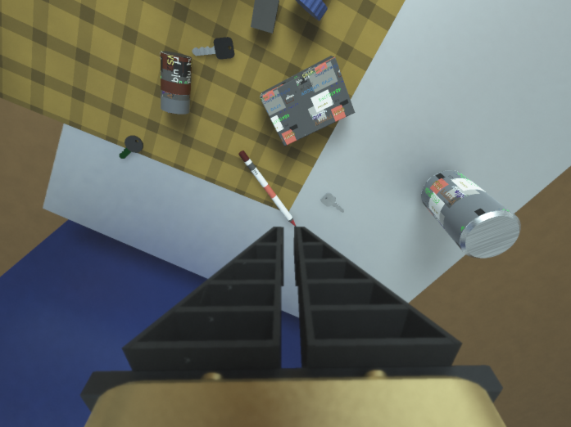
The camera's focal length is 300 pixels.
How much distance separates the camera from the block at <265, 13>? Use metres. 0.312 metres.
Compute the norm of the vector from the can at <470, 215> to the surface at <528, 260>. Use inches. 52.7 inches.
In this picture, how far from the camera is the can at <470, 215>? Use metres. 0.331 metres.
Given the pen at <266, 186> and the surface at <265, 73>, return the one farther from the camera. The pen at <266, 186>.
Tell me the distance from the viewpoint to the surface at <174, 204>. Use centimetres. 44.8 centimetres.
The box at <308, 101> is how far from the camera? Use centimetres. 33.6 centimetres.
